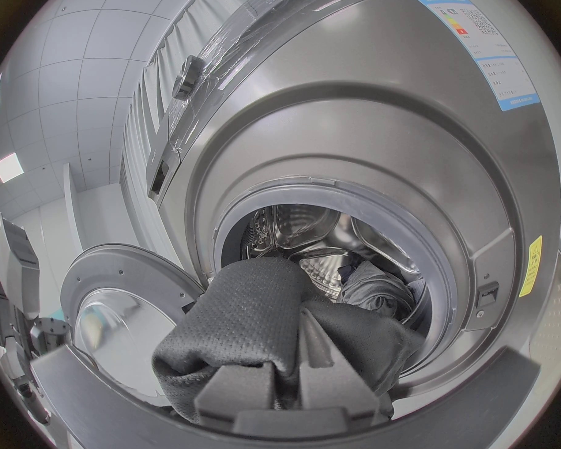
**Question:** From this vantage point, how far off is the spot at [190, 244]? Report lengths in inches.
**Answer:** Around 10.9 inches.

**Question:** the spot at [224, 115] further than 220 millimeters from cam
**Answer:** Nope.

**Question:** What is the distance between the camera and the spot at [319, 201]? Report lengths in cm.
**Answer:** Around 12.0 centimeters.

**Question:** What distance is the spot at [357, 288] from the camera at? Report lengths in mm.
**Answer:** Around 299 millimeters.

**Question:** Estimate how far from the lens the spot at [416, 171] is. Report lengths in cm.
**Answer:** Around 8.0 centimeters.

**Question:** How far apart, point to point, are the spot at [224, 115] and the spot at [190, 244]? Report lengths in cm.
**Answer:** Around 23.4 centimeters.

